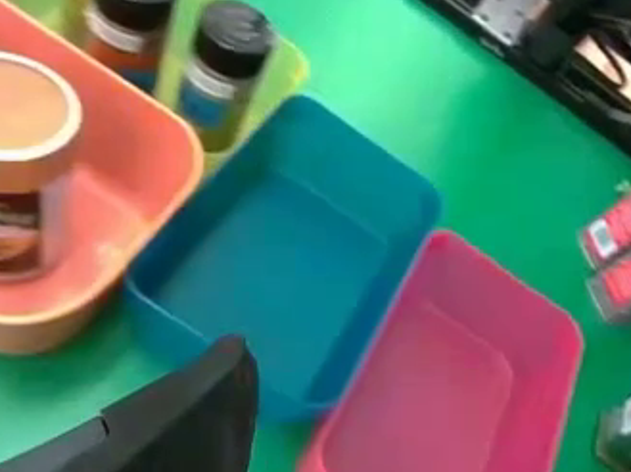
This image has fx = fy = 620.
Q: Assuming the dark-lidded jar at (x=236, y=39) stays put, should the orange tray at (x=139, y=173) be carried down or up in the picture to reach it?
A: up
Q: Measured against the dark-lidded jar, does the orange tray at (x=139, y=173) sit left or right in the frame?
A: left
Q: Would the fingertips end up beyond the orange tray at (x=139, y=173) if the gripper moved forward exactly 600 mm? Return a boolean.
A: true
